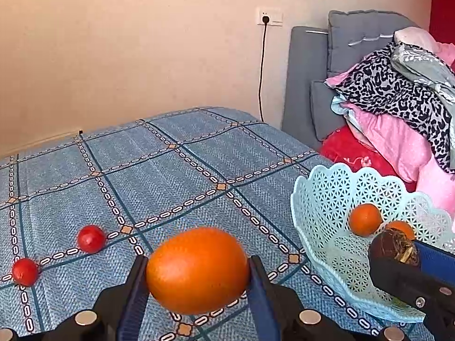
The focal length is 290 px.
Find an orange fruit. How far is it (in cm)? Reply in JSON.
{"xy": [197, 270], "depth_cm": 10.1}
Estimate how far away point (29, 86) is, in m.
0.898
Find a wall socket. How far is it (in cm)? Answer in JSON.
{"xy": [275, 15], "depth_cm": 123.6}
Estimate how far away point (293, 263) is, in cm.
26.2
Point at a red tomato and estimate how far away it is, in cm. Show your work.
Pixel: (91, 239)
Endpoints: (81, 229), (101, 249)
Size in pixels = √((101 - 81)² + (249 - 229)²) = 28 px
Actual size ≈ 2.8 cm
Distance = focal length × actual size / size in pixels = 290 × 2.8 / 28 = 29.0 cm
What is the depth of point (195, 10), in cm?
105.4
